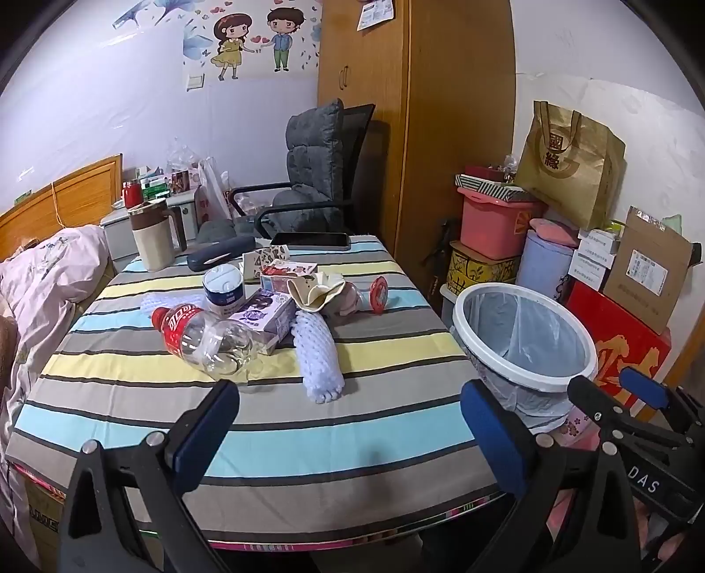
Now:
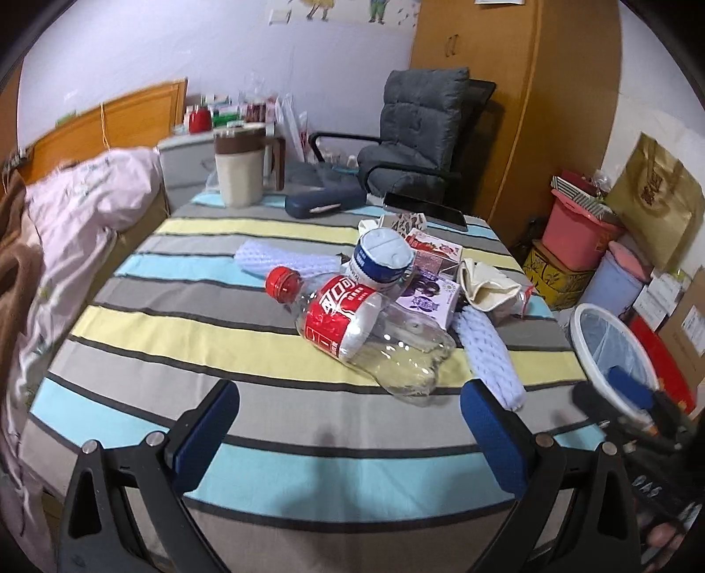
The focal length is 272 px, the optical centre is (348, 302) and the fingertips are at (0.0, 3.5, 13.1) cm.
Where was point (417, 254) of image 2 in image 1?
[271, 280]
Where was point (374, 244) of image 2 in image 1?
[213, 278]
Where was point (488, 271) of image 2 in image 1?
[332, 279]
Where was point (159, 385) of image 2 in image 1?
[90, 395]
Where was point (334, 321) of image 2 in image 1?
[175, 335]
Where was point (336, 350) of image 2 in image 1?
[181, 355]
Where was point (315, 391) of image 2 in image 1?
[177, 388]
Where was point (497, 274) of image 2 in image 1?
[338, 278]
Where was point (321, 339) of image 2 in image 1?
[174, 350]
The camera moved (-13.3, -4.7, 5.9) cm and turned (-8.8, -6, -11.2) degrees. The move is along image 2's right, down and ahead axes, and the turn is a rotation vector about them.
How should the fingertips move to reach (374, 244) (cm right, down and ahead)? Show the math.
Match in image 1: (213, 278)
Lens distortion: too large to triangulate
Depth ≈ 22.4 cm
Right of the camera = (x - centre x) · depth / focal length = (374 - 348) · 22.4 / 272 = 2.1 cm
Down from the camera = (y - centre y) · depth / focal length = (244 - 302) · 22.4 / 272 = -4.8 cm
From the fingertips = (right, down, depth) - fingertips = (2.1, -4.8, 22.4) - (0.0, 3.5, 13.1) = (2.1, -8.3, 9.3) cm
Between the fingers? no
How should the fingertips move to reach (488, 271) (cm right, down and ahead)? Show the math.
Match in image 1: (332, 279)
Lens distortion: too large to triangulate
Depth ≈ 27.9 cm
Right of the camera ≈ 16.0 cm
Down from the camera ≈ -3.6 cm
From the fingertips = (right, down, depth) - fingertips = (16.0, -3.6, 27.9) - (0.0, 3.5, 13.1) = (16.0, -7.1, 14.8) cm
Between the fingers? no
